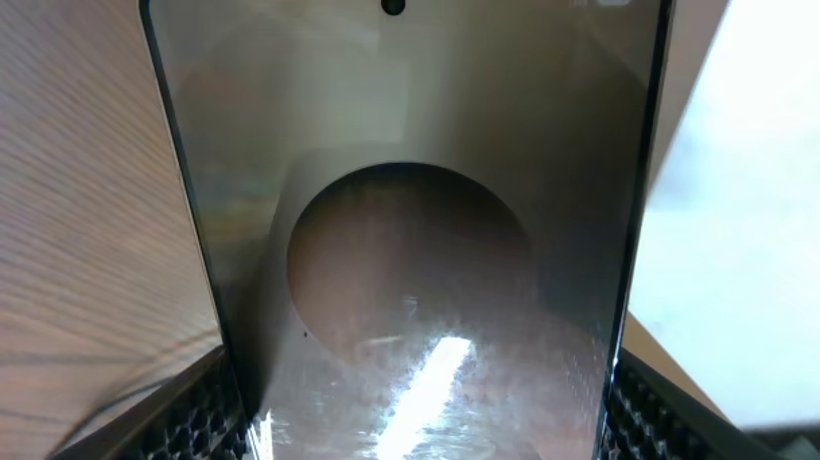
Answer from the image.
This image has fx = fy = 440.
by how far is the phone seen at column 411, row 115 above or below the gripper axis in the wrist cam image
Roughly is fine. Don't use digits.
up six centimetres
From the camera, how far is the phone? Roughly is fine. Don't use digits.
seven centimetres
